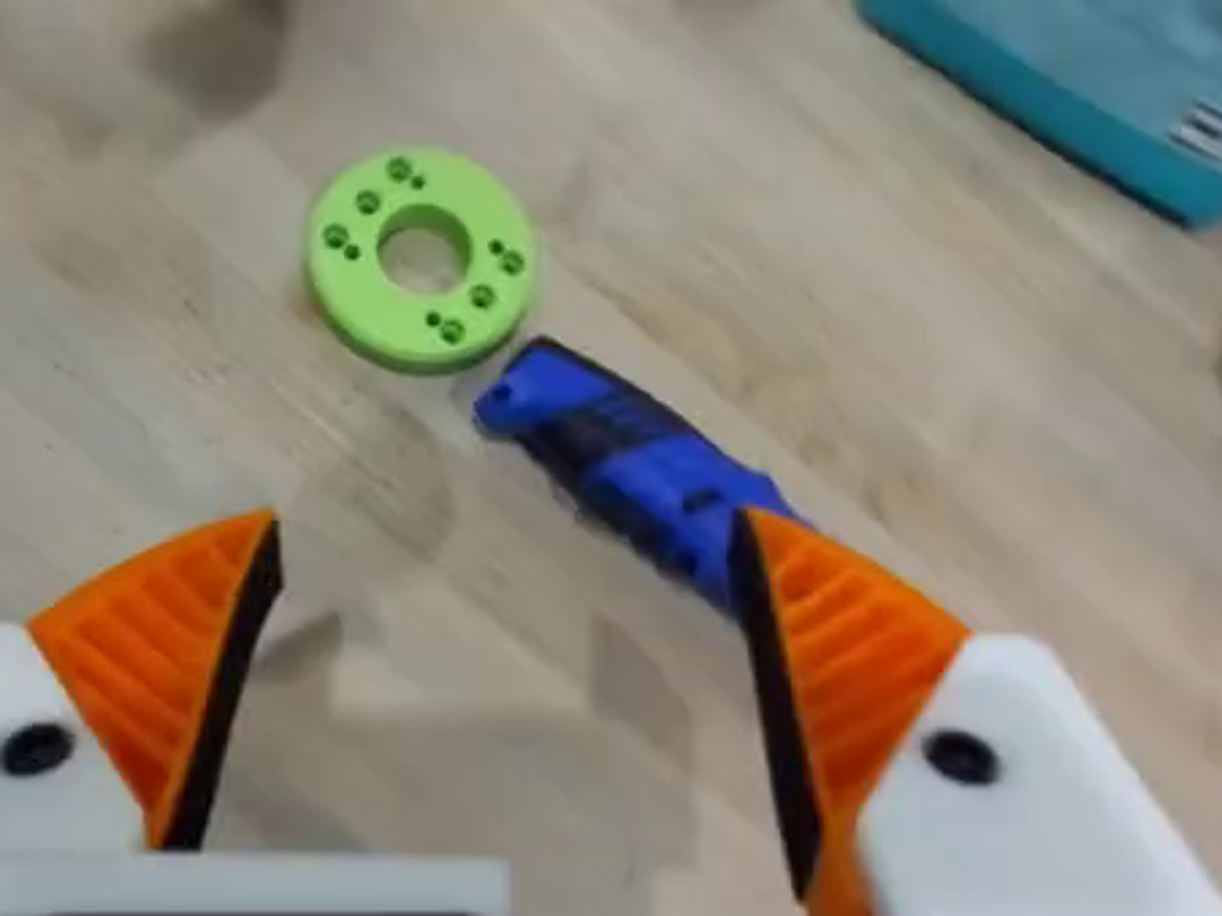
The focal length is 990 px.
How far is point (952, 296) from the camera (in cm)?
45.2
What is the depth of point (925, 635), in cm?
16.8
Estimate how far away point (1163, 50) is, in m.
0.43
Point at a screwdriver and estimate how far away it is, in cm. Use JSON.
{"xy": [643, 486], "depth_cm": 36.2}
